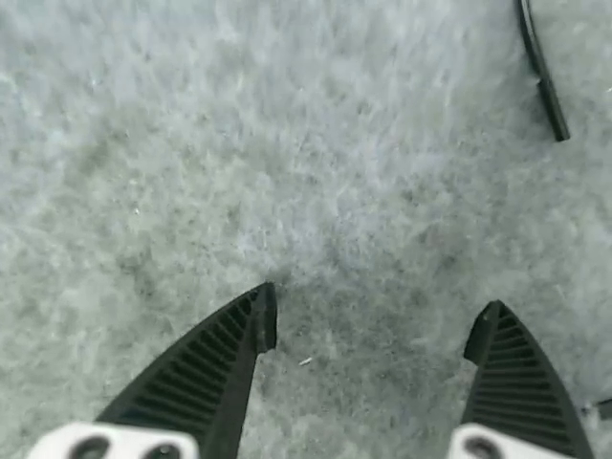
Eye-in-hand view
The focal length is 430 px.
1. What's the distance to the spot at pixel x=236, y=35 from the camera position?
4.7 inches
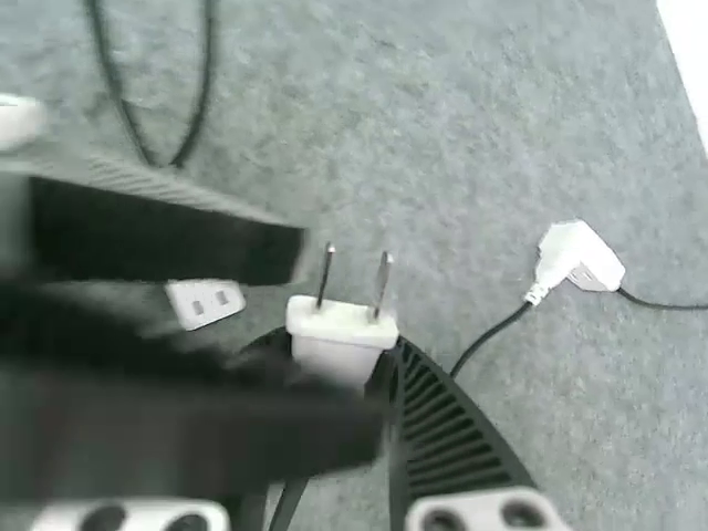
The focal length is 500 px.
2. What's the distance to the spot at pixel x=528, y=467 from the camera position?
12.9 inches
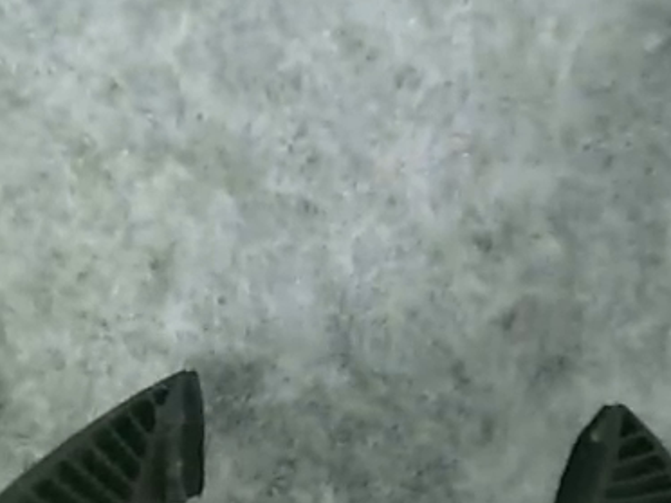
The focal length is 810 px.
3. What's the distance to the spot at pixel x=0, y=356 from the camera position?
4.7 inches
